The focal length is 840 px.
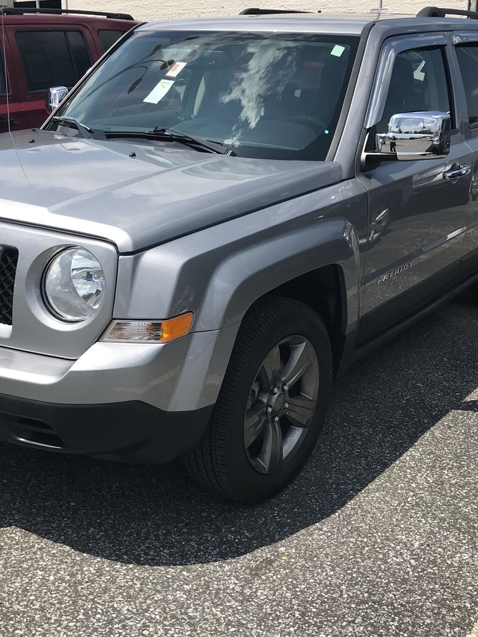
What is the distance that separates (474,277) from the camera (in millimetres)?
5233

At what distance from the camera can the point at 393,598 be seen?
2748mm

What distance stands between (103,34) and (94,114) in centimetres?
401

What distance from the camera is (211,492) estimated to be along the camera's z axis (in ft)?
10.3

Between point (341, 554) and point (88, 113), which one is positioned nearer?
point (341, 554)

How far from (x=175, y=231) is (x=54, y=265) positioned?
40 cm

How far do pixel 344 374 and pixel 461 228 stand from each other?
3.76ft

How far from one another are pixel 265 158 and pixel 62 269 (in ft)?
3.86

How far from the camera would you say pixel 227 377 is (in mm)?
2876

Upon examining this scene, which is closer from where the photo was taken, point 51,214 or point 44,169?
point 51,214

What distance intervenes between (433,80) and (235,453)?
7.79ft

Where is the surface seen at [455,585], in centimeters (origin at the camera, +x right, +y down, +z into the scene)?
(73, 90, 284)

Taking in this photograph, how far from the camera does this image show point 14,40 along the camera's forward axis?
6.78 meters

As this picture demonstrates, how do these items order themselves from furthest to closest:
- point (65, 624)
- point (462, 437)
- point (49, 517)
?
point (462, 437) > point (49, 517) > point (65, 624)

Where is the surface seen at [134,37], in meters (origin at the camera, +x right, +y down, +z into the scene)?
(-0.58, -1.55, 4.55)

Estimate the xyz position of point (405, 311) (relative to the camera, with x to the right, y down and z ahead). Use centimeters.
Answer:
(83, -4, 420)

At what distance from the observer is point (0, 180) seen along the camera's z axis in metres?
3.00

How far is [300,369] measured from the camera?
3277 mm

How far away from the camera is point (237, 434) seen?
2.95 metres

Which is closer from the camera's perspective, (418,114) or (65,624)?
(65,624)

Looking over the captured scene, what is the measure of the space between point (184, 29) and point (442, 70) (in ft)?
4.50

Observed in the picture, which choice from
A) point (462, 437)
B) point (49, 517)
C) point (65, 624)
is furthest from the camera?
point (462, 437)

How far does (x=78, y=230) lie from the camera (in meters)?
2.59
